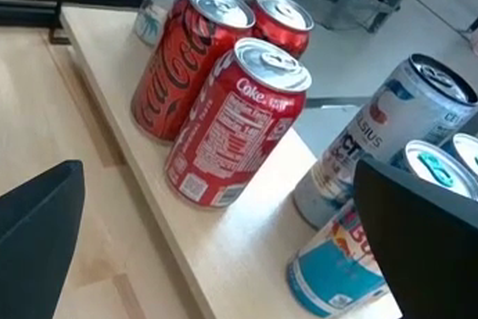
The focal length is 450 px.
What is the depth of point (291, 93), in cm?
28.2
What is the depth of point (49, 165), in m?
0.38
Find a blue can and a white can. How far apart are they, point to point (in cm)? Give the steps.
Blue can: pixel (335, 280), depth: about 29.5 cm
White can: pixel (419, 108), depth: about 30.0 cm
Gap across the image: about 12.6 cm
Depth gap = 30.0 - 29.5 = 0.5 cm
Distance = sqrt(gap across the image^2 + depth gap^2) = sqrt(12.6^2 + 0.5^2) = 12.6 cm
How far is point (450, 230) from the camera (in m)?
0.07
